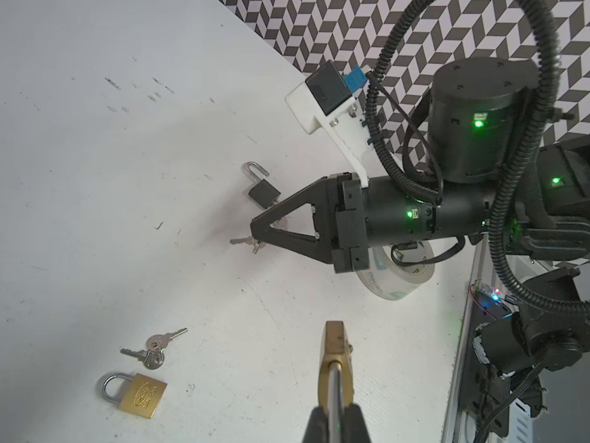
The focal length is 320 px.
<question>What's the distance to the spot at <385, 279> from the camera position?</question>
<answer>37.2 cm</answer>
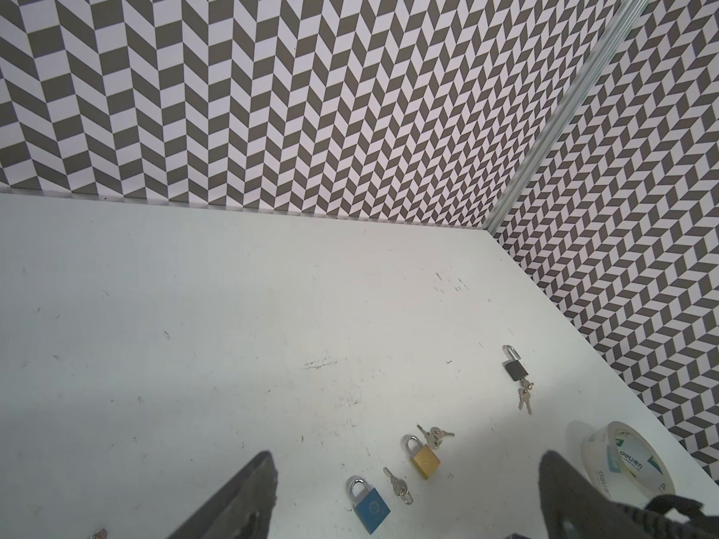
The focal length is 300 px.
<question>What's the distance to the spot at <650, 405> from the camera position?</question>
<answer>54.7 cm</answer>
